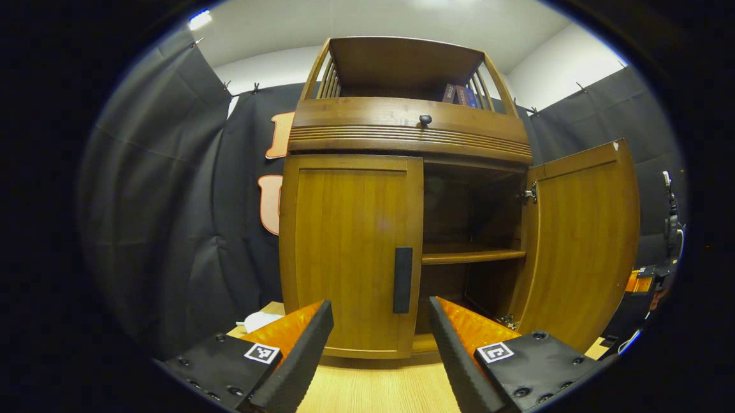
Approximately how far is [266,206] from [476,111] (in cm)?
97.7

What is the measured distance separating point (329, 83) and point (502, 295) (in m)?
1.002

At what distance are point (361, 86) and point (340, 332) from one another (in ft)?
3.612

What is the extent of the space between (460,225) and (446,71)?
0.764m

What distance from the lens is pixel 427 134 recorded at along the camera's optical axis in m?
0.386

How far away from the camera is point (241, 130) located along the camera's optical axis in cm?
97.1

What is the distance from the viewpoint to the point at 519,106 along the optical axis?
1.006 meters

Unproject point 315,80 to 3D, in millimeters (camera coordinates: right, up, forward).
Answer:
(-160, 428, 489)

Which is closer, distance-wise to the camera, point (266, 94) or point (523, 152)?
point (523, 152)

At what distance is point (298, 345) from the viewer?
0.078 meters

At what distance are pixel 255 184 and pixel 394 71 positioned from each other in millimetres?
923

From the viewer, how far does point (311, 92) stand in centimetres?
47.2

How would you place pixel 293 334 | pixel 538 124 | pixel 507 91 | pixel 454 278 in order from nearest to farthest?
pixel 293 334
pixel 507 91
pixel 454 278
pixel 538 124

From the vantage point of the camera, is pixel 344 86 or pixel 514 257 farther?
pixel 344 86

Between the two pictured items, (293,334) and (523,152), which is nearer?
(293,334)

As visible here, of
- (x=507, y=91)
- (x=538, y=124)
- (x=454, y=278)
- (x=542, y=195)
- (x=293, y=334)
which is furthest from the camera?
(x=538, y=124)

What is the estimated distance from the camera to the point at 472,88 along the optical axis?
64.7 centimetres

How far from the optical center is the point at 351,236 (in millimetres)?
376

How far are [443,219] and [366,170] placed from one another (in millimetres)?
474

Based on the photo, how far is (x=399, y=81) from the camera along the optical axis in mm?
789

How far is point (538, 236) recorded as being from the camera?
31.4 centimetres

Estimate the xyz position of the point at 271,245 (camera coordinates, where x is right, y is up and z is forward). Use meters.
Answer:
(-0.500, -0.223, 0.956)

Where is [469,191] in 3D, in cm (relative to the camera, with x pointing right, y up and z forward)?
(39.9, 6.8, 72.8)
